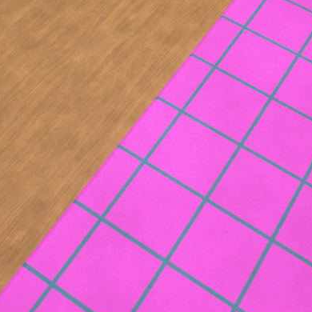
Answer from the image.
pixel 61,189 range from camera	102.1 centimetres
pixel 202,275 z-depth	19.6 centimetres
pixel 78,67 distance from viewpoint	118.6 centimetres
